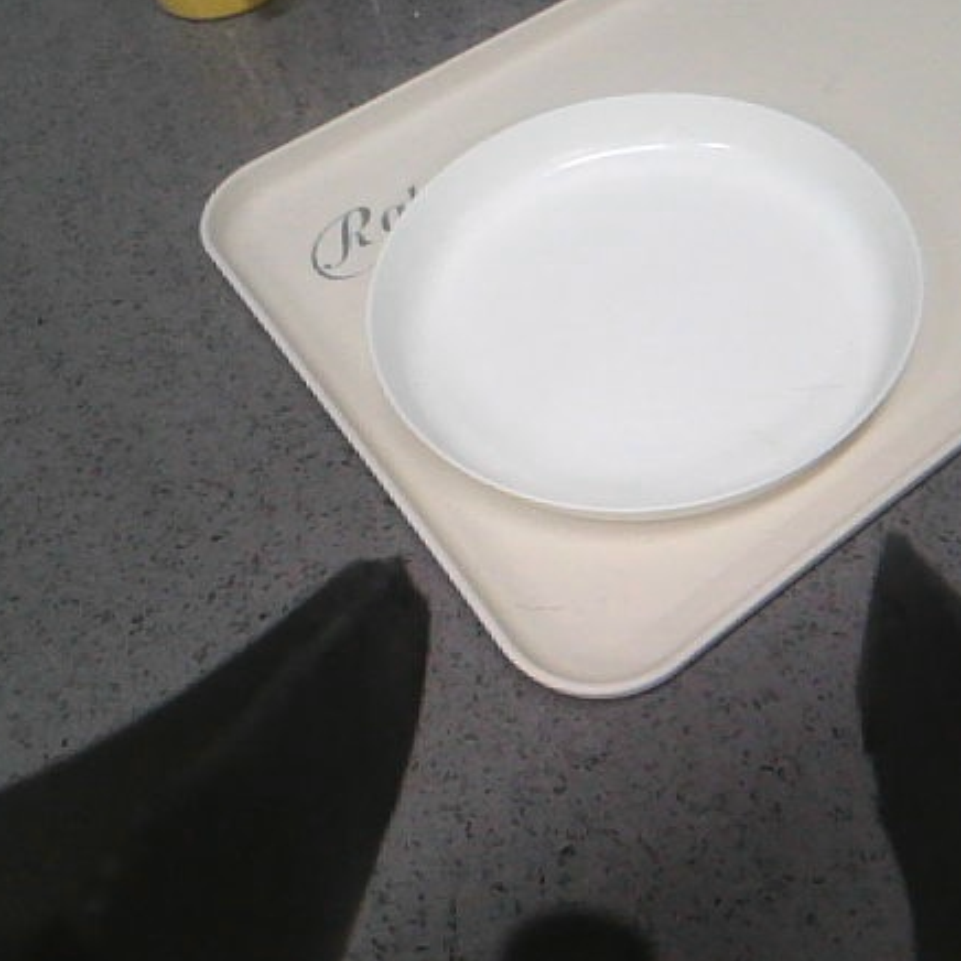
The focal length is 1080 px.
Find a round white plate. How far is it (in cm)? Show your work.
Position in the image: (649, 298)
Edges: (369, 306), (920, 306)
Apparent size = 920 - 369 = 551 px
Real size: about 18.3 cm
Distance from the camera = focal length * real size / apparent size = 1080 * 18.3 / 551 = 35.9 cm
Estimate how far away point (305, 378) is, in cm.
35.6
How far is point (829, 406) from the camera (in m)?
0.344
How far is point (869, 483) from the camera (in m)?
0.330
